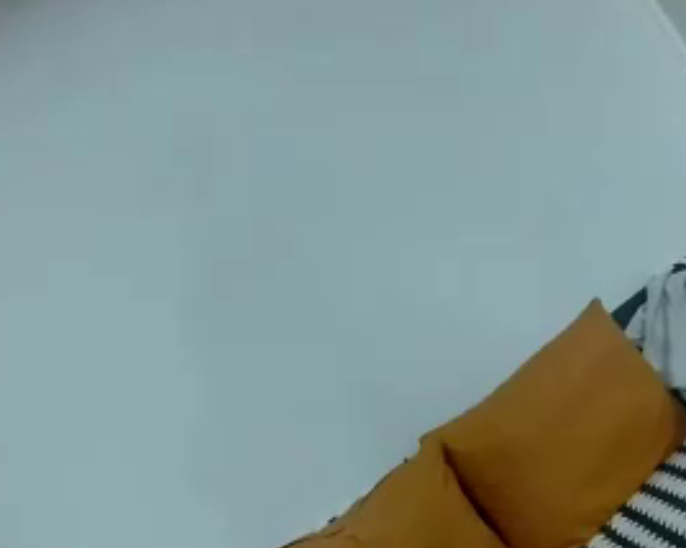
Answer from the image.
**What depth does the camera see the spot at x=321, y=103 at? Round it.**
approx. 39 inches

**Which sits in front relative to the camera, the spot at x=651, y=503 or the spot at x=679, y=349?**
the spot at x=651, y=503

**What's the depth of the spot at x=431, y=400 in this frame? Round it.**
approx. 33 inches

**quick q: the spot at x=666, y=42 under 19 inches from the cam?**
no

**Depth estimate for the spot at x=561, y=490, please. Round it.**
approx. 22 inches

